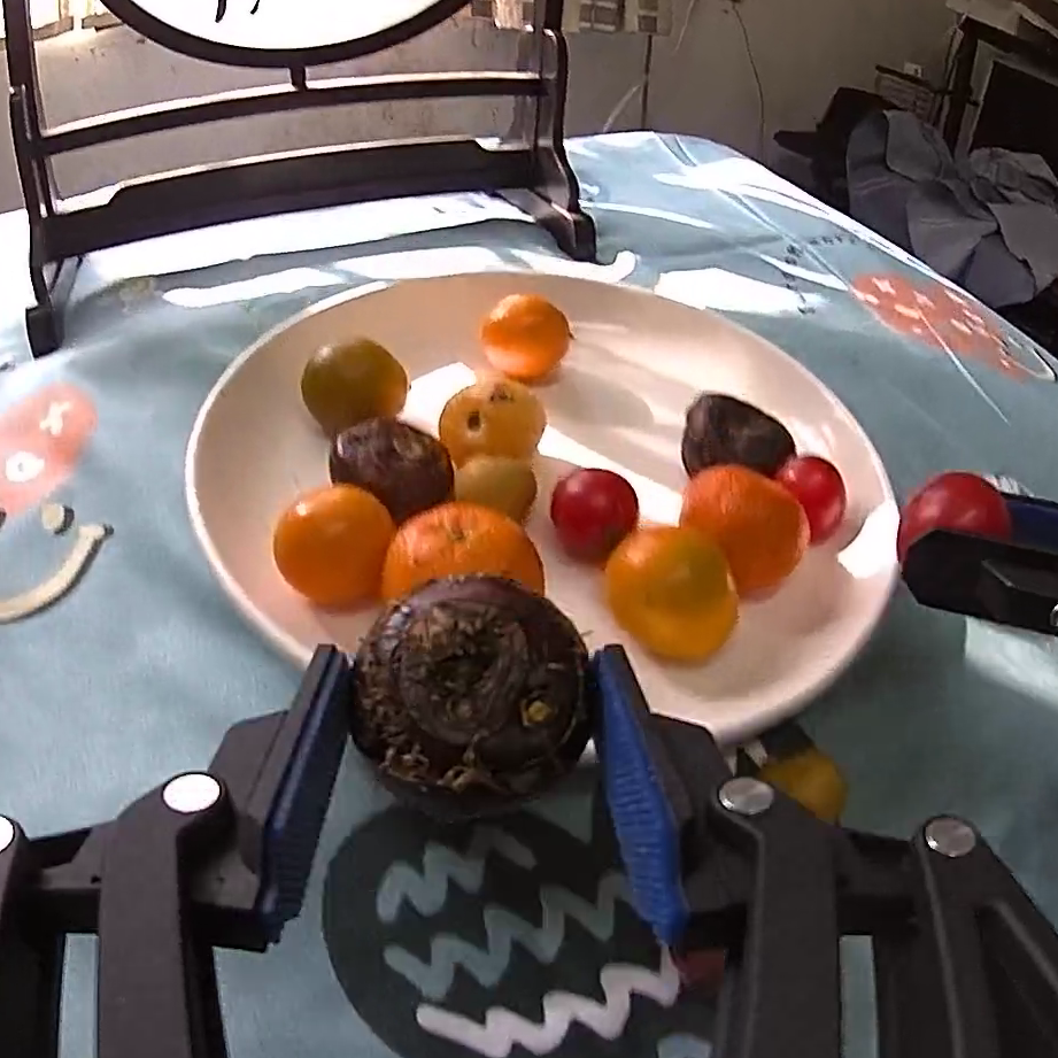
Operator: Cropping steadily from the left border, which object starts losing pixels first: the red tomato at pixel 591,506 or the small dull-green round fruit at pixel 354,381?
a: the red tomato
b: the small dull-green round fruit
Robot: b
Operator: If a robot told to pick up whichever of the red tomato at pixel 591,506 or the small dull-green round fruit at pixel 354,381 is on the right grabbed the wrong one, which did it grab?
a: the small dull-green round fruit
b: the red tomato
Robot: a
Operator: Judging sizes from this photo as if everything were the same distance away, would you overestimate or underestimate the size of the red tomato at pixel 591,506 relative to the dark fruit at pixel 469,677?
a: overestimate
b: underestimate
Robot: b
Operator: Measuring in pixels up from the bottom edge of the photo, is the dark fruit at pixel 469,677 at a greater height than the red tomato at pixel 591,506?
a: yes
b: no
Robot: b
